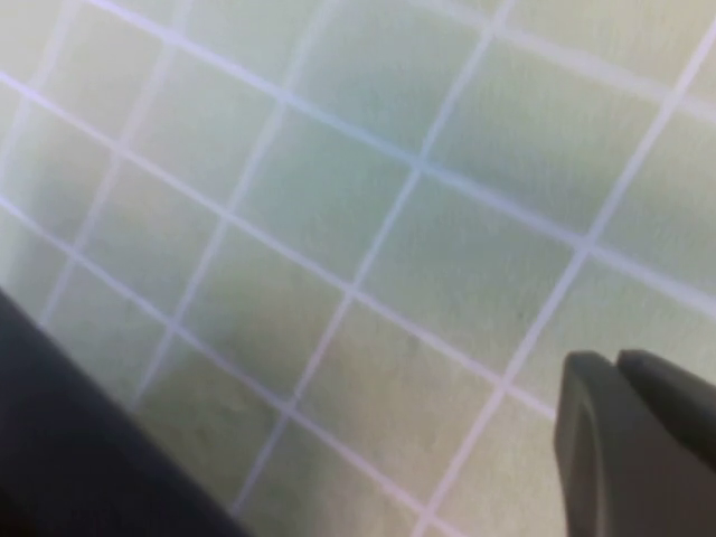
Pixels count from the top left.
depth reading for point (35, 68) - 277mm
depth reading for point (480, 313) - 189mm
depth reading for point (338, 59) - 217mm
depth reading for point (434, 19) - 205mm
depth reading for point (439, 256) - 196mm
depth reading for point (99, 210) - 255mm
camera depth of point (418, 358) - 196mm
